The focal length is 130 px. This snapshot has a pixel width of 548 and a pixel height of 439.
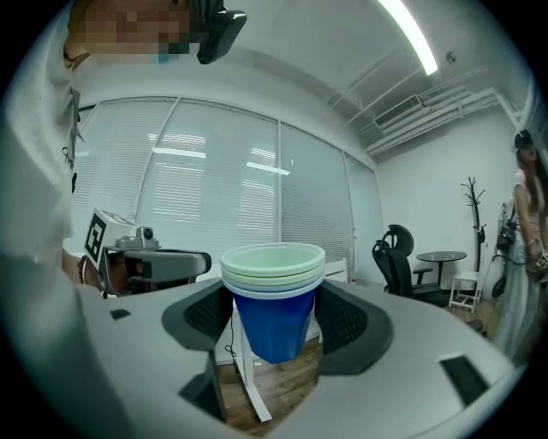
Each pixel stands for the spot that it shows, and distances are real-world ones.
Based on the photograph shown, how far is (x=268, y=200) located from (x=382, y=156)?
2.81 meters

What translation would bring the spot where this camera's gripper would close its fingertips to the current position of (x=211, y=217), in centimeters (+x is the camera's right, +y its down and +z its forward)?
(-45.0, -4.2, 76.8)

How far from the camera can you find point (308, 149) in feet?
4.55

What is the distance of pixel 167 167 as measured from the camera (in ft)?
2.52

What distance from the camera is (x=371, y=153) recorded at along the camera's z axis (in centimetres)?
212.3

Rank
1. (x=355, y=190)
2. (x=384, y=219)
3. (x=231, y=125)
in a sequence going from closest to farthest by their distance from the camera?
(x=231, y=125) → (x=355, y=190) → (x=384, y=219)

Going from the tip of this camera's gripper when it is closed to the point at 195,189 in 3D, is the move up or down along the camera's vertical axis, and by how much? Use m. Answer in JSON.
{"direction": "up", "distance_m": 0.242}

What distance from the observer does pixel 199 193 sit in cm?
86.0

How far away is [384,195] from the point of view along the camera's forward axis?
2072 millimetres

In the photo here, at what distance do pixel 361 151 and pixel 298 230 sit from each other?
2163mm

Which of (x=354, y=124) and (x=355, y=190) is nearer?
(x=355, y=190)

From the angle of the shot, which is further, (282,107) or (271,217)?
(282,107)

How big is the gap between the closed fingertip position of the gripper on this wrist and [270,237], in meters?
0.93

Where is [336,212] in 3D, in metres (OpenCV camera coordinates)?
(0.708, -0.042, 1.412)

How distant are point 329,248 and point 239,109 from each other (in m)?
1.72

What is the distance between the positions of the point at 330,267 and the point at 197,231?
118.4 cm

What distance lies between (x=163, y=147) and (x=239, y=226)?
0.89 metres

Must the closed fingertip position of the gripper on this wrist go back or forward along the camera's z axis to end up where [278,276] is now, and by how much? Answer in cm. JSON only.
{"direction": "back", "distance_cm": 4.8}

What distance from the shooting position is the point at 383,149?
1912 millimetres

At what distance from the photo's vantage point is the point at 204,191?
0.87 metres

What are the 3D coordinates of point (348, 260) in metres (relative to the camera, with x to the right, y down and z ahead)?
(0.869, 0.533, 1.391)

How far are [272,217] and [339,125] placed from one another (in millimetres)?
2098

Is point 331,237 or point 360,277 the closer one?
point 331,237

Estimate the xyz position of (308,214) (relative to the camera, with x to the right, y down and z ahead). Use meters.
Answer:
(0.319, -0.010, 1.224)

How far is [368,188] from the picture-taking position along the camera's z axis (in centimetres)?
190.6

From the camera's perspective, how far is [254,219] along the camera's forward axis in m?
1.00

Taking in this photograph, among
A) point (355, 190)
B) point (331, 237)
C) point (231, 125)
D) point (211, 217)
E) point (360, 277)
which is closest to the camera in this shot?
point (211, 217)
